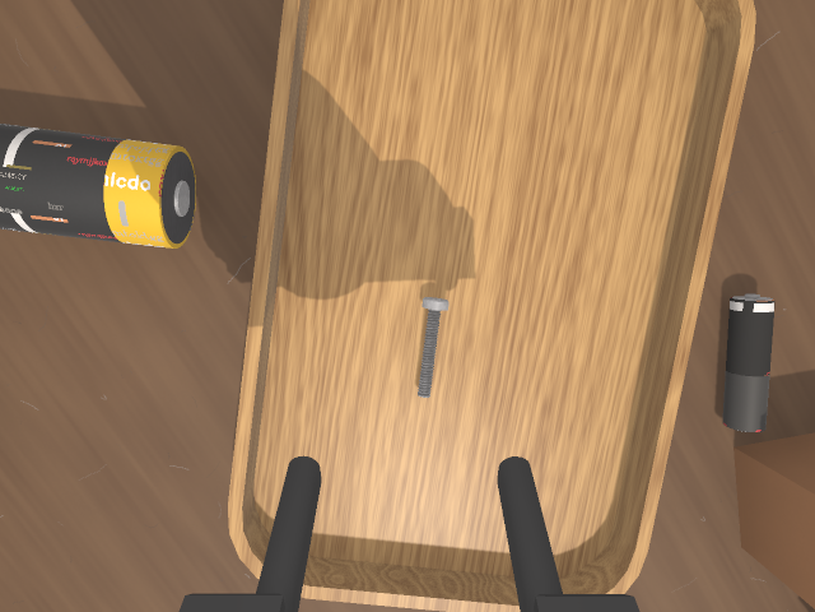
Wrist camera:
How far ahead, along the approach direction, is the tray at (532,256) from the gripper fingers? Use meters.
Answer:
roughly 0.086 meters
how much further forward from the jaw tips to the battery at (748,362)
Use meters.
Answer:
roughly 0.066 meters
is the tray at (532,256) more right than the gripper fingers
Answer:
yes
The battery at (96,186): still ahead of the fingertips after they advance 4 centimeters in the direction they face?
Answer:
yes
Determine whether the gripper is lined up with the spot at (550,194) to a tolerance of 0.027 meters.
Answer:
no
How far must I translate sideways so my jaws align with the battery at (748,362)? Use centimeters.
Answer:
12.5 centimeters right
